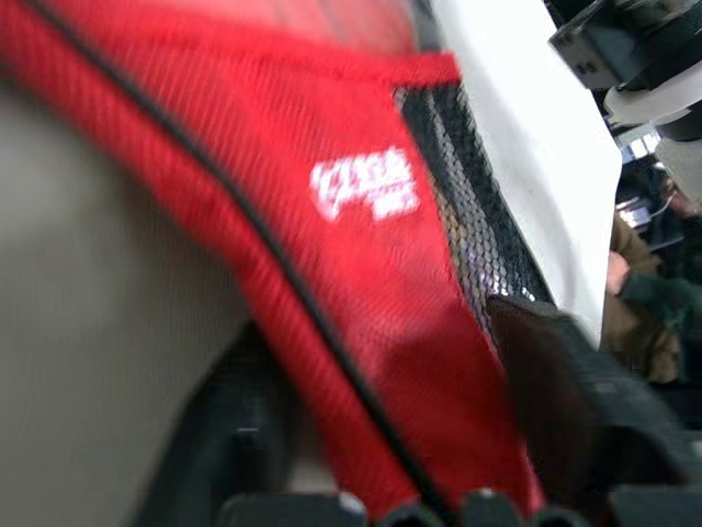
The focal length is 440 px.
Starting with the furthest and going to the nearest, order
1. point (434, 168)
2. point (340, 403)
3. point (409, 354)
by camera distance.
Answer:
1. point (434, 168)
2. point (409, 354)
3. point (340, 403)

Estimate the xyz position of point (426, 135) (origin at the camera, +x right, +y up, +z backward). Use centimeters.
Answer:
(2.4, 4.2, -14.0)

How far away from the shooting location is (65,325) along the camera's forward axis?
0.233 feet

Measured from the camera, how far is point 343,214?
3.69 inches

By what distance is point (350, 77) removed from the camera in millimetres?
116

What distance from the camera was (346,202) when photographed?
0.316 ft

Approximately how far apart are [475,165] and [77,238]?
12.9 cm

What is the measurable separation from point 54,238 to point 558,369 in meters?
0.086

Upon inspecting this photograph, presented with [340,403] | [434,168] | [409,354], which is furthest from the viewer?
[434,168]

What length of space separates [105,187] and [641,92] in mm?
174

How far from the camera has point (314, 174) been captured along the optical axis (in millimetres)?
92

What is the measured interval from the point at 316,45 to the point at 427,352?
0.080 m

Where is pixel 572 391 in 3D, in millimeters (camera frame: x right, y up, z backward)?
(34, -19, -66)

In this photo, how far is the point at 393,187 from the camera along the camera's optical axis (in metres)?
0.113

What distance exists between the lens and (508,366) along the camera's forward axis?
3.43 inches

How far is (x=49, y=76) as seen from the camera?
0.073 meters

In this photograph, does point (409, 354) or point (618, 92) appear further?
point (618, 92)

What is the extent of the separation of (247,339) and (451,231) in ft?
0.268

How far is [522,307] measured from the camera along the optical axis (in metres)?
0.087

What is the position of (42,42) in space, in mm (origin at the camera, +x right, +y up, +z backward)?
(-52, 38, -73)

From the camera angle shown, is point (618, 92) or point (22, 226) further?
point (618, 92)

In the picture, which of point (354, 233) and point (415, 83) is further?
point (415, 83)

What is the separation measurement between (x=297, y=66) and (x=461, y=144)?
75 mm
